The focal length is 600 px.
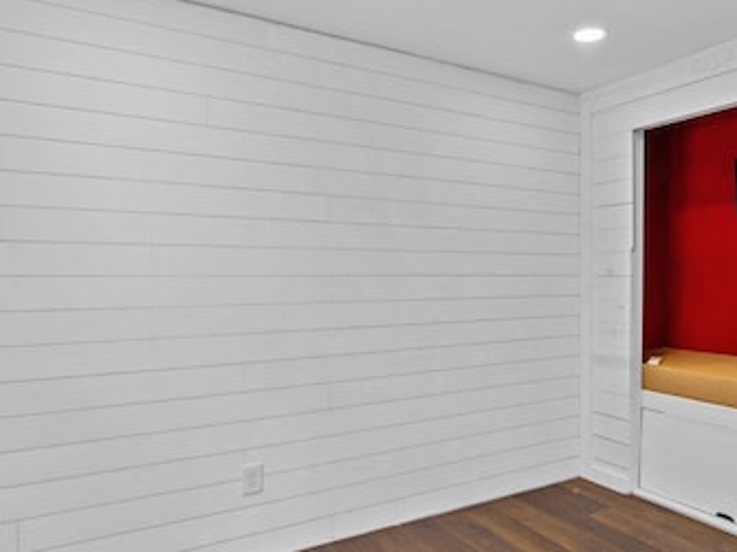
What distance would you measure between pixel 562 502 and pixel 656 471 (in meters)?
0.59

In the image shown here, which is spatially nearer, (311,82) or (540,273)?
(311,82)

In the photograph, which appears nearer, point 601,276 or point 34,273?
point 34,273

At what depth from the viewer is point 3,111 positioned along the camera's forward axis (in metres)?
2.52

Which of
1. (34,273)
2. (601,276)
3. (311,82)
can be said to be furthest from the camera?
(601,276)

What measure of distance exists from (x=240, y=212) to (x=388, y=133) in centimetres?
89

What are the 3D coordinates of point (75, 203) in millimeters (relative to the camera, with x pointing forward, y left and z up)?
(2617, 1133, 287)

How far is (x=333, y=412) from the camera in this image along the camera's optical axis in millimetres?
3062

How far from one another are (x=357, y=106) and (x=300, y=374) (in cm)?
138

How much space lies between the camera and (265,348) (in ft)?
9.60

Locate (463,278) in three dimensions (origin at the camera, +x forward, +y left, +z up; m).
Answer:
(3.43, -0.56, -0.01)

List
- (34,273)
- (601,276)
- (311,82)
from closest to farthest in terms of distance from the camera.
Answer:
(34,273), (311,82), (601,276)

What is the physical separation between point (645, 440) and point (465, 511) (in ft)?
3.81

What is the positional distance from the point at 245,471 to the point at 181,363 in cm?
58

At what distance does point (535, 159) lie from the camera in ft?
12.0

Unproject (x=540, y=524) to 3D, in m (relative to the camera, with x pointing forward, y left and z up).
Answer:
(3.08, -0.92, -1.32)

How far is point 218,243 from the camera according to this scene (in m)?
2.85

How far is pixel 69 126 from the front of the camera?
2.61m

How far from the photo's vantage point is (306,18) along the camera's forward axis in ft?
9.54

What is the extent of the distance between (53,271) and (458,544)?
84.8 inches

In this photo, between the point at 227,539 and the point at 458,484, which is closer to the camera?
the point at 227,539

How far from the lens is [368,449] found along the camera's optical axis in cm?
314

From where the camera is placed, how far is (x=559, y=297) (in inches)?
147
